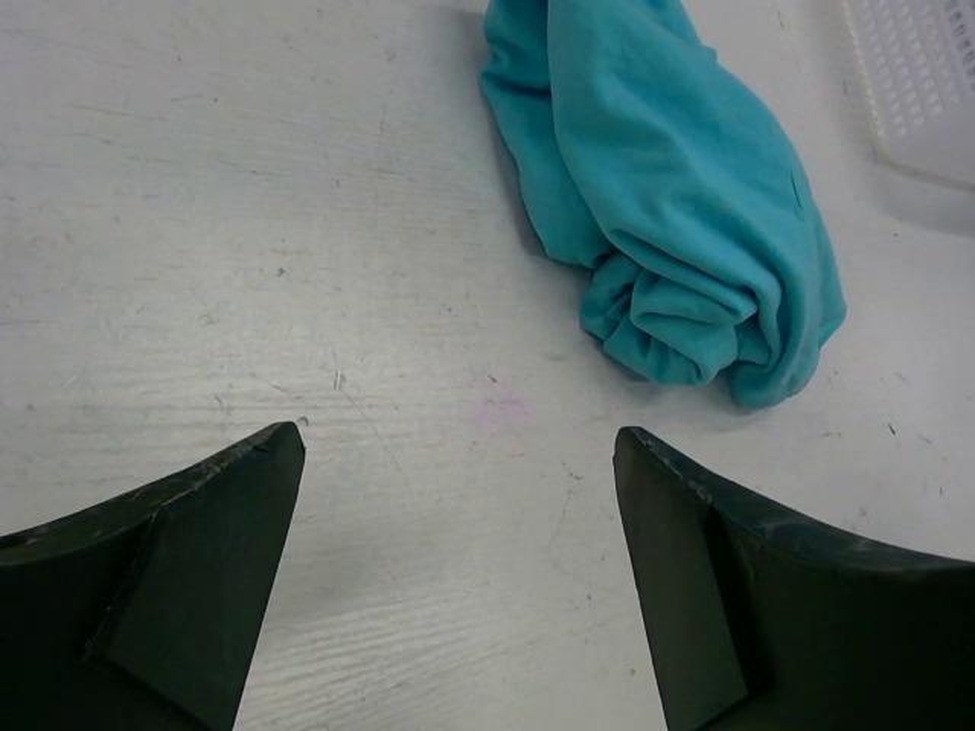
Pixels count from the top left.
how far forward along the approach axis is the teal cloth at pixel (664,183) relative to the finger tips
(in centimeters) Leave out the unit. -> 12.6
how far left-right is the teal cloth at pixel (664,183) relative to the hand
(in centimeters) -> right 7.9
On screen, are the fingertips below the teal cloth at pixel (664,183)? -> yes
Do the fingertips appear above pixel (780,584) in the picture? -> yes
